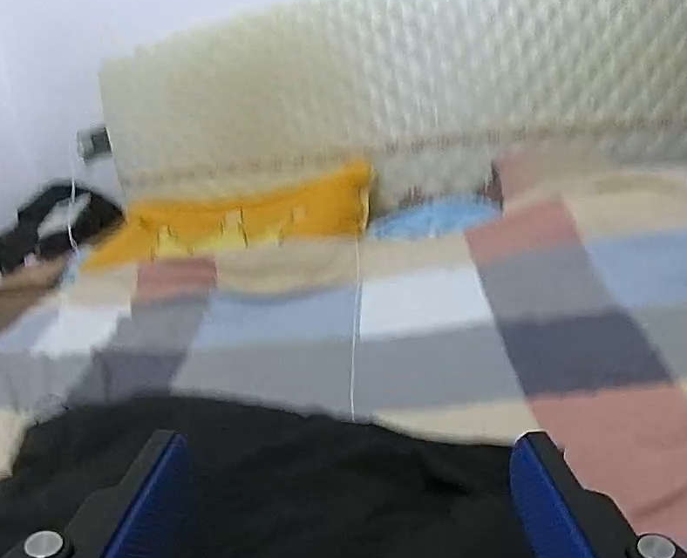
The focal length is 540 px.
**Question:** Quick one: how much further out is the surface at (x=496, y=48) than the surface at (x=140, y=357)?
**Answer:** Around 23.1 cm.

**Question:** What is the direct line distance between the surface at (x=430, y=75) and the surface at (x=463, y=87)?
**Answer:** Around 7.6 cm.

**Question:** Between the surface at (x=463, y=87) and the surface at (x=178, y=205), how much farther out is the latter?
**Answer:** Around 17.6 cm.

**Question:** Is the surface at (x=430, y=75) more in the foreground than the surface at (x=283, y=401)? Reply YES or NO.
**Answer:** NO.

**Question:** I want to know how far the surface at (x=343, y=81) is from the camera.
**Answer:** Around 113.6 cm.

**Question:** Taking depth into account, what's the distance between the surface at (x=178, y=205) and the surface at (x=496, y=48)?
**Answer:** Around 81.6 cm.

